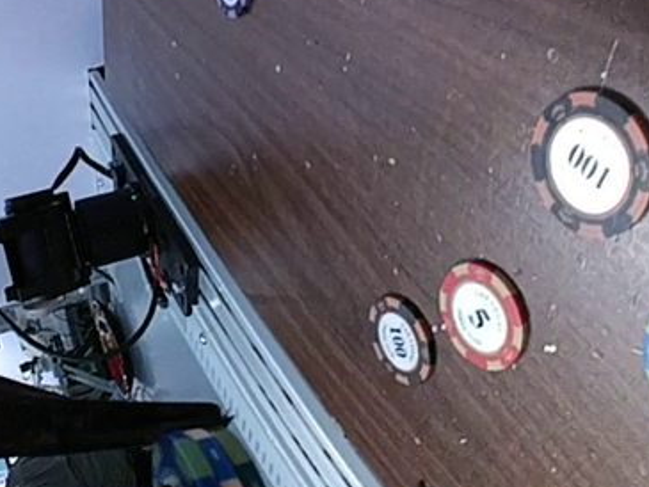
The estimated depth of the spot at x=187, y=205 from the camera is 17.7in.
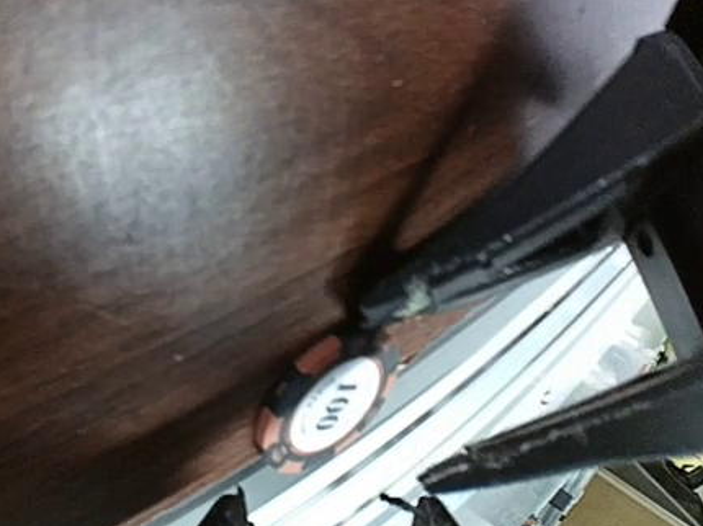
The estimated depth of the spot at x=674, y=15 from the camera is 3.8in.
